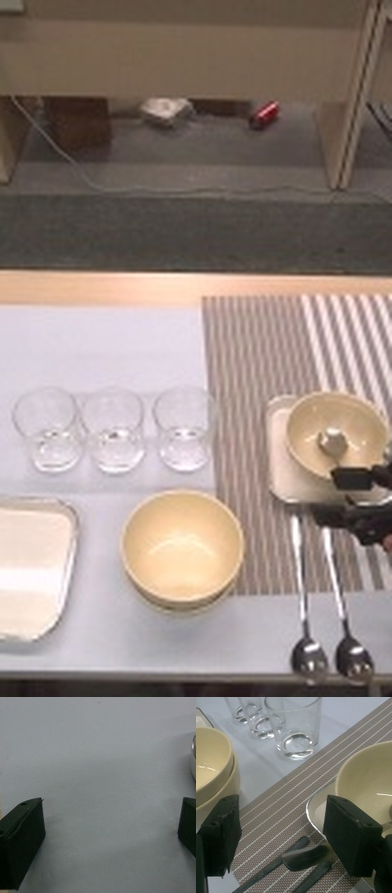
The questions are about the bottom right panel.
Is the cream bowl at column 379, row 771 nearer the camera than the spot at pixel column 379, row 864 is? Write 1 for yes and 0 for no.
0

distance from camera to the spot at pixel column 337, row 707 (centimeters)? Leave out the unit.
34.3

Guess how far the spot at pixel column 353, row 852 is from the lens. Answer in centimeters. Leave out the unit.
7.9

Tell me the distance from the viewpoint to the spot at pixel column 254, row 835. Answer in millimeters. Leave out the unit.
212

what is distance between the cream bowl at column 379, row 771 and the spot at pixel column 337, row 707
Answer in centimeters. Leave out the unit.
20.0

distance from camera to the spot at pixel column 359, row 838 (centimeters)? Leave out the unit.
7.5

